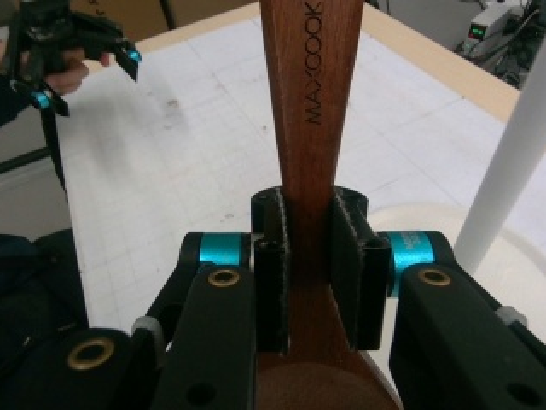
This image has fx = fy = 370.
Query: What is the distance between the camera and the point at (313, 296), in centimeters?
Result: 9.3
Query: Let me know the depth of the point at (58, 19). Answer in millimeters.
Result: 410
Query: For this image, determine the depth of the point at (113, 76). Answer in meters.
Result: 0.622
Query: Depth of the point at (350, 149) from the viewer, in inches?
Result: 17.5
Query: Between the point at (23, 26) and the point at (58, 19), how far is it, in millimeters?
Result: 38
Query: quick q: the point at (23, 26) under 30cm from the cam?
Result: no
